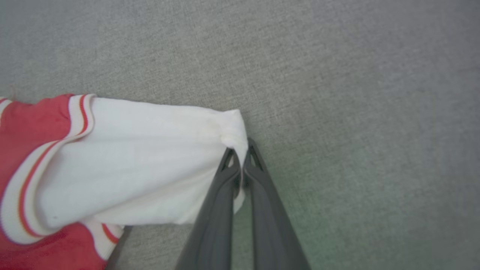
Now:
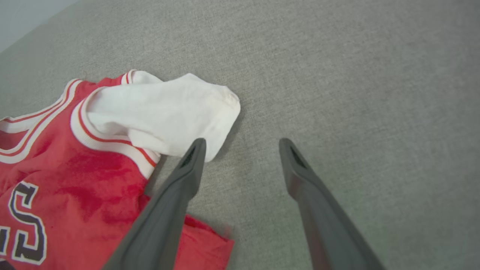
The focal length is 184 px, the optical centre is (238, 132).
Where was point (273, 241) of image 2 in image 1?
out of view
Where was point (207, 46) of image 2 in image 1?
[188, 56]
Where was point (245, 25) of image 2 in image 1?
[241, 27]
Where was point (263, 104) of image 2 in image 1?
[270, 150]
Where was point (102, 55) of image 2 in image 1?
[40, 60]
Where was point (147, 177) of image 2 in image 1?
[105, 257]
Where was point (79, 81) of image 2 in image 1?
[7, 103]
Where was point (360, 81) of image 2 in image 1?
[401, 121]
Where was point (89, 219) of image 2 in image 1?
out of view
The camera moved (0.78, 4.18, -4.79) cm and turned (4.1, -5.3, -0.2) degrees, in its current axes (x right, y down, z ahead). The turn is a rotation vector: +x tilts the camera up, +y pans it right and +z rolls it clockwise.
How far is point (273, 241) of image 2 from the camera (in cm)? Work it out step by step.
Same point in image 1: out of view, so can't triangulate
Depth by eye ≈ 13.1 cm
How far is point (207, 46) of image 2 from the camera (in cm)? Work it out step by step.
Same point in image 1: (188, 56)
Lens distortion: small
Without the rotation = (188, 56) rotated by (-4.1, 5.3, 0.2) degrees = (207, 72)
Disparity in y = 72 - 46 = 26 px
Pixels from centre = 72 - 132 = -60 px
Depth = (focal length * move down - pixels from centre * move ahead) / disparity = (184 * 4.18 - (-60) * (-4.79)) / 26 = (769.12 - 287.4) / 26 = 481.72 / 26 = 18.5 cm
